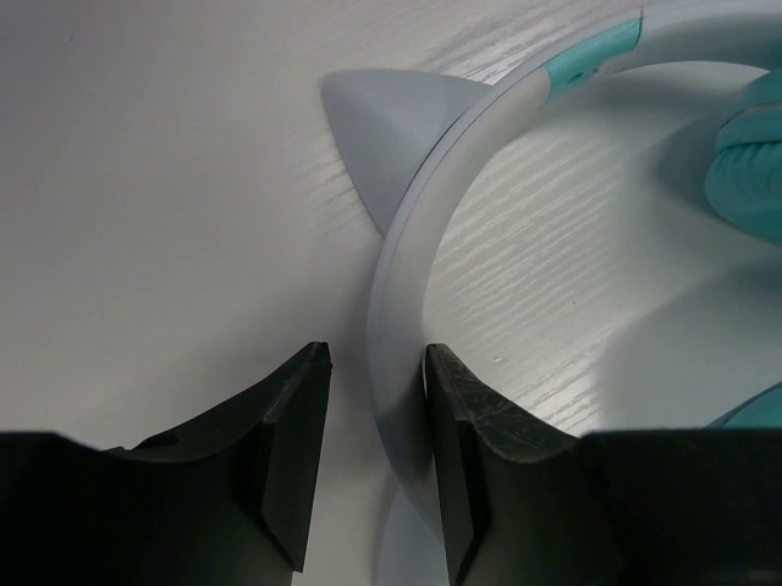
The gripper backs away from the headphones near (x=413, y=177) by moving to the left.
the location of the headphones near (x=413, y=177) relative to the pointed cat ear near (x=386, y=115), in camera left/right, up/down, forward/back: 0.7 centimeters right, 2.1 centimeters down and 1.1 centimeters back
